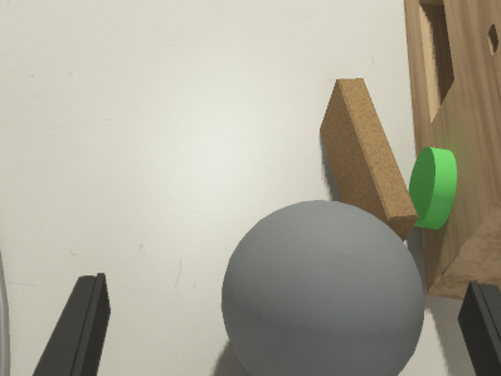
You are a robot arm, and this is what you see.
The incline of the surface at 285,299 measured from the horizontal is 39 deg.
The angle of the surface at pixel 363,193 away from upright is 0 deg.
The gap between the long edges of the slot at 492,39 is 0.5 cm.
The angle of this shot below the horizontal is 54 deg.
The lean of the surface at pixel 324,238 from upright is 80 deg.
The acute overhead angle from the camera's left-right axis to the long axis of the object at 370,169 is 80 deg.
